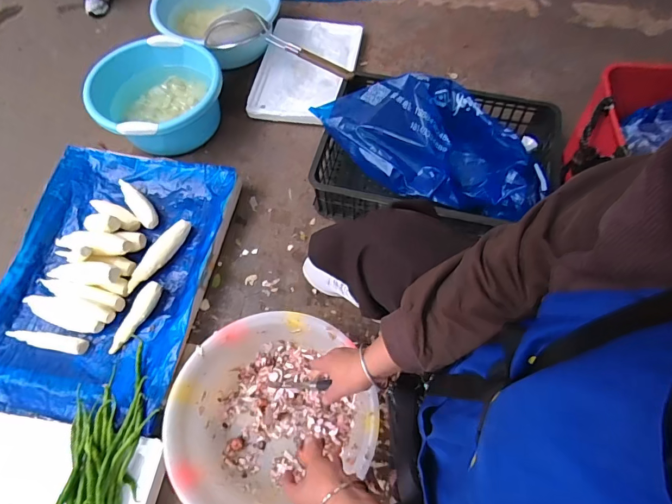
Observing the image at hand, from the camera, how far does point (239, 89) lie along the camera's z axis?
4.121 feet

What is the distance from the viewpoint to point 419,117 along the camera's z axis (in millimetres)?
893

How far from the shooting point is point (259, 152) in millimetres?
1155

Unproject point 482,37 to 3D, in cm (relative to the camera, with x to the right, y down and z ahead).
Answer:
(51.5, -75.1, 135.3)

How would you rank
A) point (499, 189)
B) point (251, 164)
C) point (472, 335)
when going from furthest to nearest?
point (251, 164) > point (499, 189) > point (472, 335)

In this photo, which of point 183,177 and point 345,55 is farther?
point 345,55

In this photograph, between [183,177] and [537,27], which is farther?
[537,27]

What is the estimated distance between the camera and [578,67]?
129.4cm

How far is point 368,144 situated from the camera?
928 mm

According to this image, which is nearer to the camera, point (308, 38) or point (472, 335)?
point (472, 335)

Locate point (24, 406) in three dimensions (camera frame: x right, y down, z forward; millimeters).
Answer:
(-633, 317, 820)

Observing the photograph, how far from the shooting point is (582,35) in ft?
4.445

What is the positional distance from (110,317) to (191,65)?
0.752 meters

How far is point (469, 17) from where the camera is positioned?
4.658 feet

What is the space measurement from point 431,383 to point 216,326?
581mm

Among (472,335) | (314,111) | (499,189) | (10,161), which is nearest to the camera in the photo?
(472,335)

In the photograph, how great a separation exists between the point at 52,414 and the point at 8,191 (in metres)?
1.566

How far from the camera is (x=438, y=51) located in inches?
51.24

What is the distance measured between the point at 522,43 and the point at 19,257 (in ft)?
5.318

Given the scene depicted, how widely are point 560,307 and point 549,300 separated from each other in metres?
0.025

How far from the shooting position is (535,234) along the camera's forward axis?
0.332 m

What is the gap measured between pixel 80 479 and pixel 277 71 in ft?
3.697

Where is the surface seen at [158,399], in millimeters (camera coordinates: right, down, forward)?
(-350, 295, 782)
